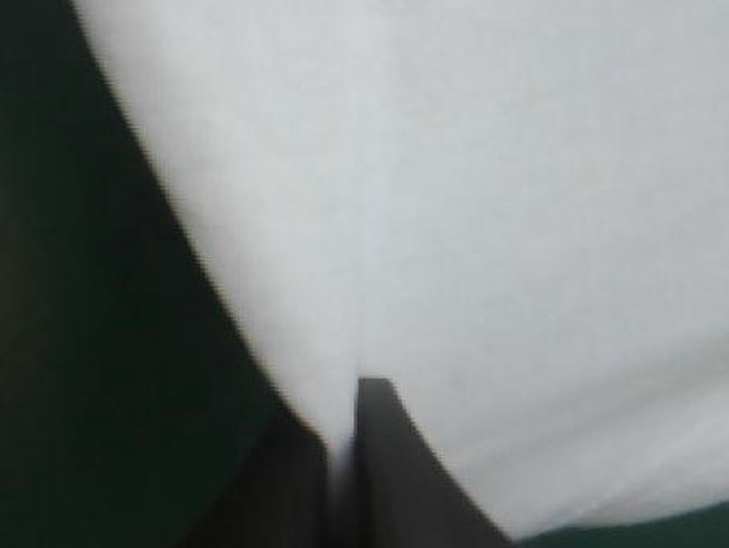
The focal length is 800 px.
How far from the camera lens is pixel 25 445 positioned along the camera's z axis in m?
0.165

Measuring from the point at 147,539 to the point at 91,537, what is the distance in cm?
1.2

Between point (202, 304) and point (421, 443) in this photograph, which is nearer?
point (421, 443)

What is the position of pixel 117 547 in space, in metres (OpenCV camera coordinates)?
(-0.053, 0.058, 0.174)

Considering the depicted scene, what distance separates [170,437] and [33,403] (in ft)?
0.094

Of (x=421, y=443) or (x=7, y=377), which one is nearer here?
(x=421, y=443)

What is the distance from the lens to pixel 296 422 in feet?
0.332

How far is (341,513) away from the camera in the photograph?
109 mm

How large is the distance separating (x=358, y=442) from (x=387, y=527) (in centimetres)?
2.0

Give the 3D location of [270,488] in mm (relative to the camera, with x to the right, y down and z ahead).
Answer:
(-10, 23, 87)

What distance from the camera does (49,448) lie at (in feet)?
0.546

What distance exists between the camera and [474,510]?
0.084m

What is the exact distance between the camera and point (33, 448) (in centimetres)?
16.6

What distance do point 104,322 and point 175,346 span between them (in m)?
0.015

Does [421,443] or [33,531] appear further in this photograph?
[33,531]

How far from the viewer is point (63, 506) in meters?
0.170

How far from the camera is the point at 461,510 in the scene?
83 mm

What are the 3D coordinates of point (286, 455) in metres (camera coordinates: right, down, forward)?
(-0.009, 0.021, 0.094)

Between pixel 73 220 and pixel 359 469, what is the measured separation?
8.9 cm

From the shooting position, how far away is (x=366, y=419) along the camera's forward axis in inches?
4.02
